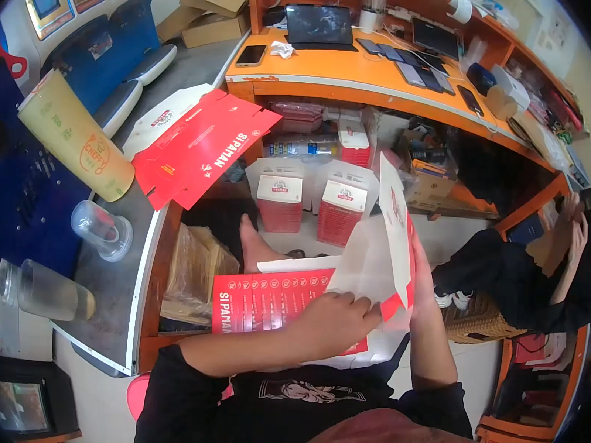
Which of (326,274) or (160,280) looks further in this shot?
(326,274)

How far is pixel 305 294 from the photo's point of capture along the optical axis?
0.437 m

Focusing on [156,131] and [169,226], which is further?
[156,131]

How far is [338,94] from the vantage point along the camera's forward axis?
0.590 metres

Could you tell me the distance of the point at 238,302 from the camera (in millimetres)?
440

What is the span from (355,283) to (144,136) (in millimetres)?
586

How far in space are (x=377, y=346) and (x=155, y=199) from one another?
0.577 m

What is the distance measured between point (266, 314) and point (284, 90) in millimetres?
588

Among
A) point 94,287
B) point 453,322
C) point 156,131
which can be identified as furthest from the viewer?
point 453,322

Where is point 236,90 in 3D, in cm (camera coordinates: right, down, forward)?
(-17.4, -39.5, 58.7)

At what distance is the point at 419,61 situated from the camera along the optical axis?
2.172ft

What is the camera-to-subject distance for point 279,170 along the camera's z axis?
904 millimetres

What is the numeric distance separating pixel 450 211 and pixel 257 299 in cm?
127.0

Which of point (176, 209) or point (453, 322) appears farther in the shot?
point (453, 322)

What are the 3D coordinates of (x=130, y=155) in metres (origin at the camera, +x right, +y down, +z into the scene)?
(-0.395, -0.160, 0.426)

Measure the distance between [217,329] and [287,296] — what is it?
6.45 inches

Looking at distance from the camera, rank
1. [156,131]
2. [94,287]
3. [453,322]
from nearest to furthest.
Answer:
1. [94,287]
2. [156,131]
3. [453,322]

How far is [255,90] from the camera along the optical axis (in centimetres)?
58.8

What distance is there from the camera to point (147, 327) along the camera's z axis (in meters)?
0.311

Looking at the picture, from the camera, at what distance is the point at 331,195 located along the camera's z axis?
90.6 centimetres

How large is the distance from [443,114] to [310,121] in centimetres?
75.1

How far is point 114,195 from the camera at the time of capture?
36.1 cm

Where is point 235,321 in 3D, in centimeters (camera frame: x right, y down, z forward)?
(-12.0, 20.5, 42.5)
